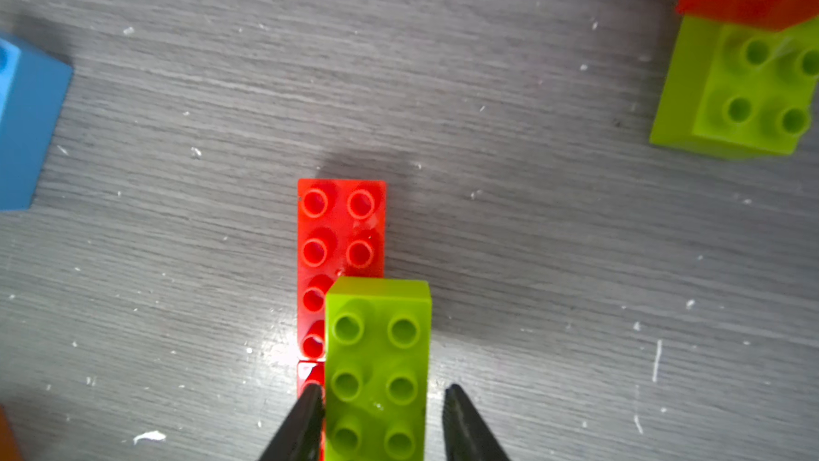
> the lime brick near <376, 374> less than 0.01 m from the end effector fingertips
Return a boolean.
false
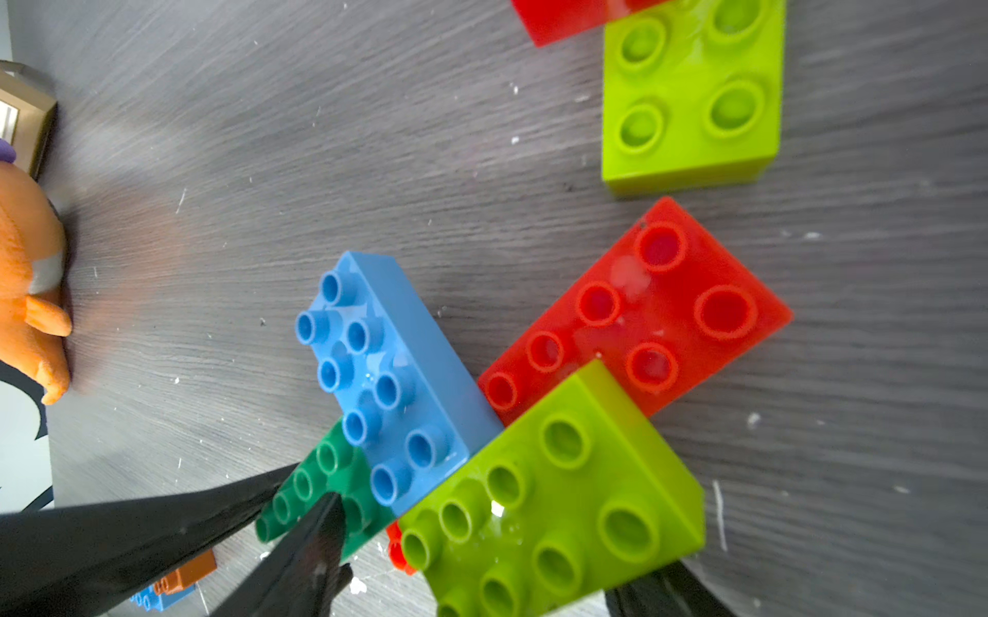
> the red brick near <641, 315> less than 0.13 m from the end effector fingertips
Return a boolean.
true
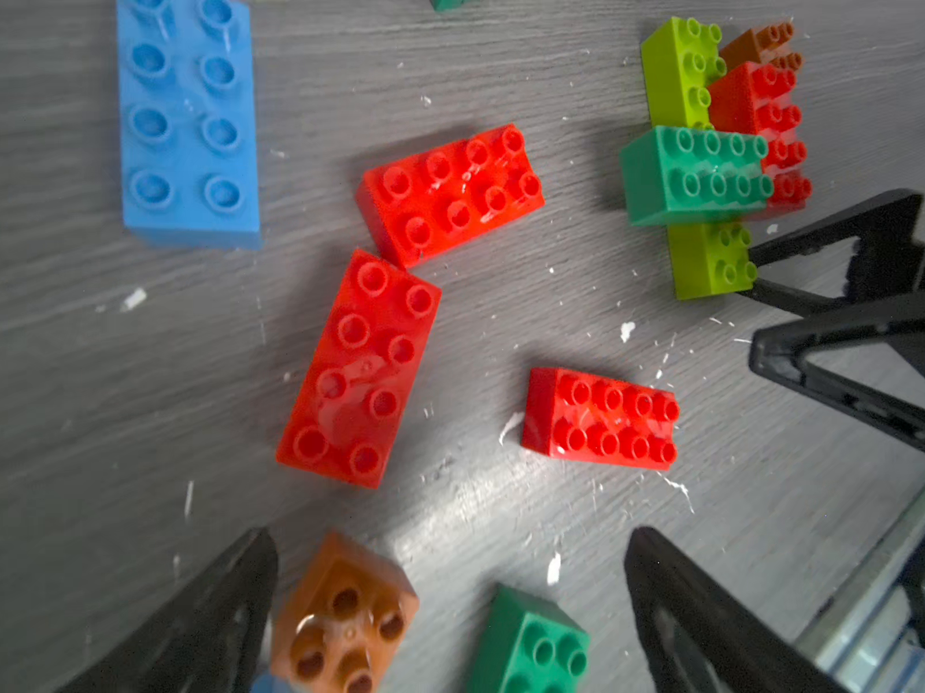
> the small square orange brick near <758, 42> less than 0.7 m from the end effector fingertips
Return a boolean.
true
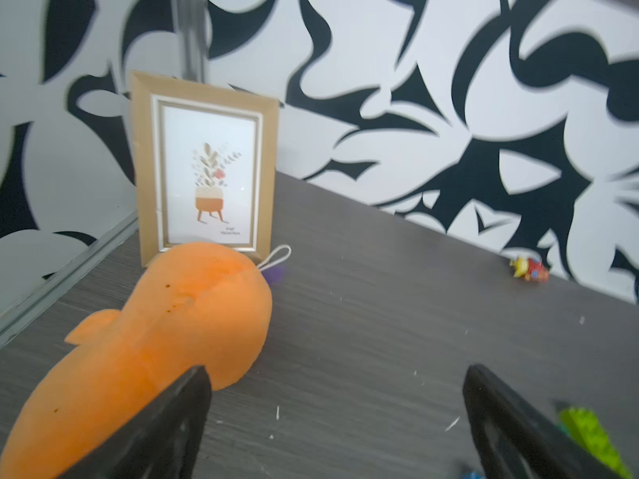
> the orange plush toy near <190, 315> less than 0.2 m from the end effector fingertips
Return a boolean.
true
